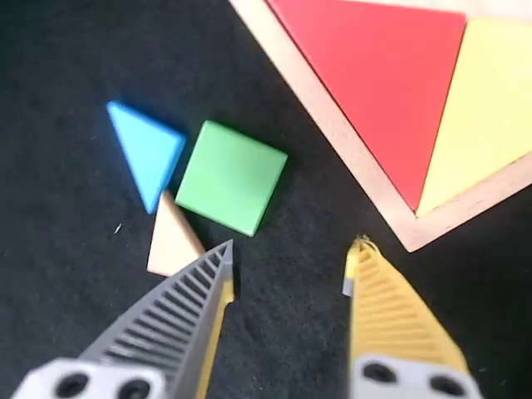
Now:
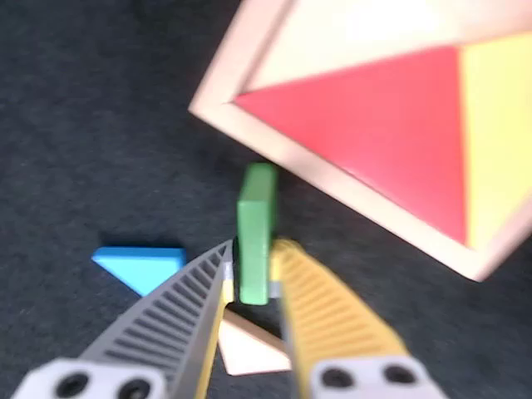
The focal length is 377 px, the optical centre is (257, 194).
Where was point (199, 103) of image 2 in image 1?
out of view
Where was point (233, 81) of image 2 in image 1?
out of view
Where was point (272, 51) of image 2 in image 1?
out of view
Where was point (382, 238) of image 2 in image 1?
[336, 177]
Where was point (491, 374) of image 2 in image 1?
hidden
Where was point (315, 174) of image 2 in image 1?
[297, 86]
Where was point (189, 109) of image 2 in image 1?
out of view
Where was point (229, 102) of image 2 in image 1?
out of view
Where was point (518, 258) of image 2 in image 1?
[455, 245]
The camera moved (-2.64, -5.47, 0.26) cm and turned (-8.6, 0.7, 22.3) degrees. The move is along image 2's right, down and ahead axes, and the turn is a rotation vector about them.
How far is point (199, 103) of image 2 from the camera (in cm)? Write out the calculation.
Match in image 1: out of view, so can't triangulate
Estimated depth ~ 11.9 cm
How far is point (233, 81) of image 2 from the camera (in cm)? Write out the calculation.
Match in image 1: out of view, so can't triangulate
Estimated depth ~ 11.7 cm
